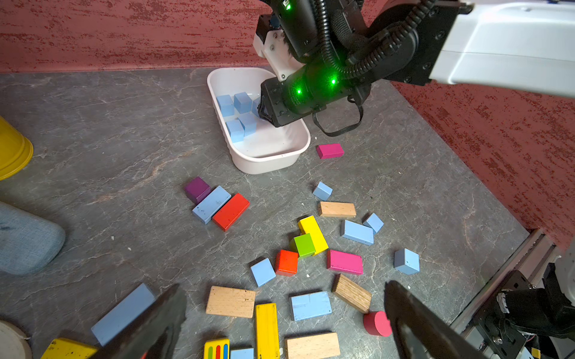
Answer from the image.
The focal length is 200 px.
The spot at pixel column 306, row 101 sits 277mm from the camera.
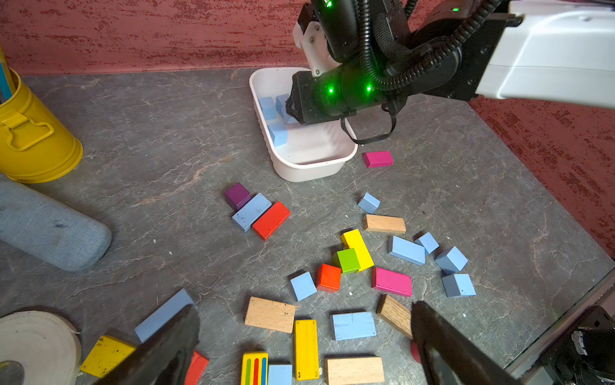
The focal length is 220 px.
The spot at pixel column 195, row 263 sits 308mm from the camera.
